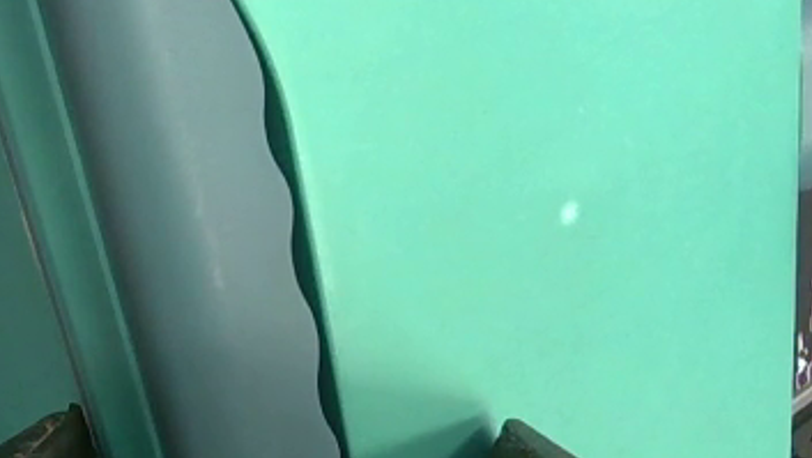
> Distance the end effector must still advance to draw even with the kit near [500, 111]?
0.028 metres
> to reach the kit near [500, 111] do the jaws go right? Return a boolean.
True
